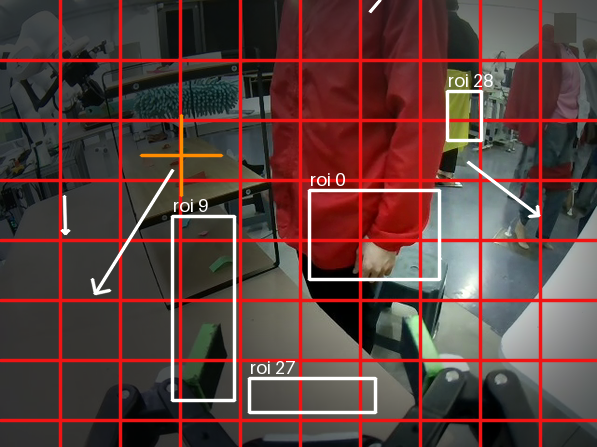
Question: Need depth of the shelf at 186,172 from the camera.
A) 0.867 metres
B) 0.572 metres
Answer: B) 0.572 metres

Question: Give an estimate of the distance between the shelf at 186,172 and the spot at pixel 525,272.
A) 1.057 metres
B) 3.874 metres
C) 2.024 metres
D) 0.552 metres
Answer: C) 2.024 metres

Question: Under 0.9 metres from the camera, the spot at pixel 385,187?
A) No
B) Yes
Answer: B) Yes

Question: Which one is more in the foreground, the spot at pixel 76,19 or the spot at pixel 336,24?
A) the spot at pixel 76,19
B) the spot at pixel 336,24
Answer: B) the spot at pixel 336,24

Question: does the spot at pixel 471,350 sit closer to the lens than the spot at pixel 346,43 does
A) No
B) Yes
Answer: A) No

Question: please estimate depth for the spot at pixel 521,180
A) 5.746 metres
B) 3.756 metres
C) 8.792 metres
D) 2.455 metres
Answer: D) 2.455 metres

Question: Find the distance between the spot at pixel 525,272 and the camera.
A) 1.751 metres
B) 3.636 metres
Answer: A) 1.751 metres

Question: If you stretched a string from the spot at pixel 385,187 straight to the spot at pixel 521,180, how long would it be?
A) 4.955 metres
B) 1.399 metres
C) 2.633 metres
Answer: C) 2.633 metres

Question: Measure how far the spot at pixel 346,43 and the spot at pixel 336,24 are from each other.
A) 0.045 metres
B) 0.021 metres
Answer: A) 0.045 metres

